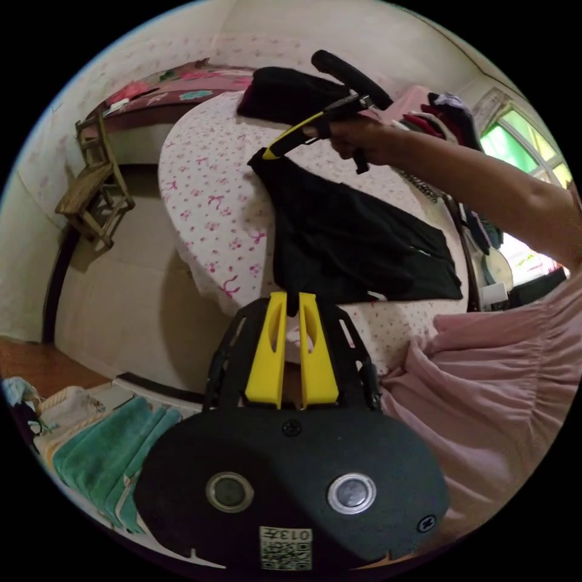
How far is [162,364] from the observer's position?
2.879 feet

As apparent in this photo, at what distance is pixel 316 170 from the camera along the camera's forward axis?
1.173 feet

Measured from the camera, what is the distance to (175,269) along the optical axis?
1009mm

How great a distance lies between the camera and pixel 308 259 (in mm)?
281

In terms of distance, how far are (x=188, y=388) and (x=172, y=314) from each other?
503 mm

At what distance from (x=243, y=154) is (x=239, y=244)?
24.6 centimetres

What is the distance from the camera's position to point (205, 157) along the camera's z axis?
0.878 feet

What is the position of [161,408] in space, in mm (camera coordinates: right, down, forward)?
(-463, 397, 415)

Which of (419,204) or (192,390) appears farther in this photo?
(192,390)

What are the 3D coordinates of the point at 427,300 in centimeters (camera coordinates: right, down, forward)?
(38.3, 1.2, 39.6)

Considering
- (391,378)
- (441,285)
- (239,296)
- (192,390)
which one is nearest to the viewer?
(239,296)

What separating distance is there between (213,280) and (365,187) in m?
0.480

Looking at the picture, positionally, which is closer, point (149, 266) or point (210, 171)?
point (210, 171)

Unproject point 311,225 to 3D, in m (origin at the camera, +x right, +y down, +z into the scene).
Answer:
(0.034, -0.128, 0.294)

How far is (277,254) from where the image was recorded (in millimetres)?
260

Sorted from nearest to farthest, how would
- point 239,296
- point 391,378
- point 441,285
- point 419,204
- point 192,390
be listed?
point 239,296 < point 391,378 < point 441,285 < point 419,204 < point 192,390

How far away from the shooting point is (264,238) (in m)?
0.270

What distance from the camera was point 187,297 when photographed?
1.021 metres

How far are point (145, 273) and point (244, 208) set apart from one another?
116.9 cm

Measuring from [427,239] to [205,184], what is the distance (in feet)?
2.153

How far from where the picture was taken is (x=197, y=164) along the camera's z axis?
10.18 inches

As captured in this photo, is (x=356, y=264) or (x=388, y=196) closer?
(x=356, y=264)

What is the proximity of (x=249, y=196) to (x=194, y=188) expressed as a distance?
0.345 ft
